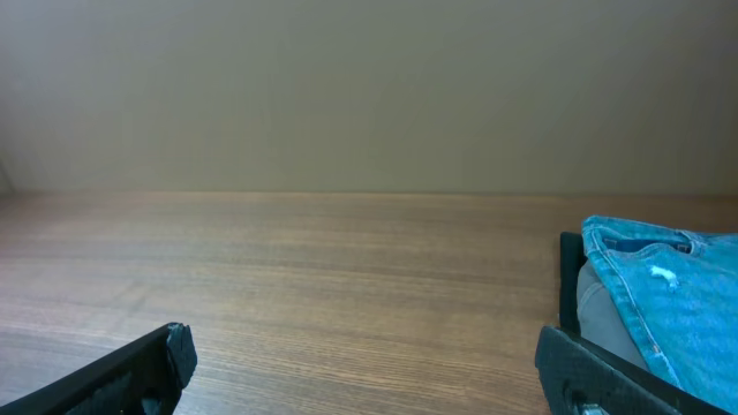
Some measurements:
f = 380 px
In the pointing direction, the distance still to close between the jaws and the jeans located at (667, 269) is 21.0 cm.
In the photo, the jeans located at (667, 269) is found to the right of the gripper.
